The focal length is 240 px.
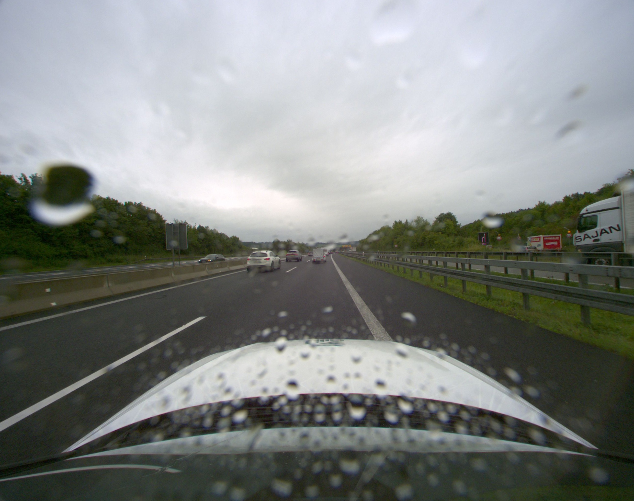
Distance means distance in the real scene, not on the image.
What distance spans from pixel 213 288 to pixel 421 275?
37.2ft

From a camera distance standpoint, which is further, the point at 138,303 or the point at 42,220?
the point at 42,220

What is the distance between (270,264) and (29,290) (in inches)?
473

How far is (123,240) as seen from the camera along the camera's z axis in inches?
1701

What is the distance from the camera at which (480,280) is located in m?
7.12

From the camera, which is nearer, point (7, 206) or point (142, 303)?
point (142, 303)

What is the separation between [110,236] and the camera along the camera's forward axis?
131ft

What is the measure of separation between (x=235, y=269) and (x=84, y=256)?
3301 centimetres

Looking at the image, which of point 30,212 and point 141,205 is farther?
point 141,205

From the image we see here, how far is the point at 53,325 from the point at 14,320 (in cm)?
167

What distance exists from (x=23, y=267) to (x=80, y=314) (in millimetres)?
34434

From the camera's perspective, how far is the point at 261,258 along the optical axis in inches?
680

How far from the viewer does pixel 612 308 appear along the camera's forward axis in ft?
12.6

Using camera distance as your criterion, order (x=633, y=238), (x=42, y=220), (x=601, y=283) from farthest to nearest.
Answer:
(x=42, y=220) > (x=633, y=238) > (x=601, y=283)

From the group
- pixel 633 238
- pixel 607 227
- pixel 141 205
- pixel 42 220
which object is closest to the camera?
pixel 633 238

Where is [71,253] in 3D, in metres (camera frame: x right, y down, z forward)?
(-35.91, 0.59, 34.03)

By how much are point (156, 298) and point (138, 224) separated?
5296 cm

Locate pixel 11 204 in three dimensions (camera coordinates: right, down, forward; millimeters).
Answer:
(-38287, -5411, 29274)

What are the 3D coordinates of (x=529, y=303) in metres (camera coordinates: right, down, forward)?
(6.30, 1.63, 7.18)

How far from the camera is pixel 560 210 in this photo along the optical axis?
73277 mm

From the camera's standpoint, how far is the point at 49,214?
32901 mm

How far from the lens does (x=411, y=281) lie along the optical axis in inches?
436

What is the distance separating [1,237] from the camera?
26176mm
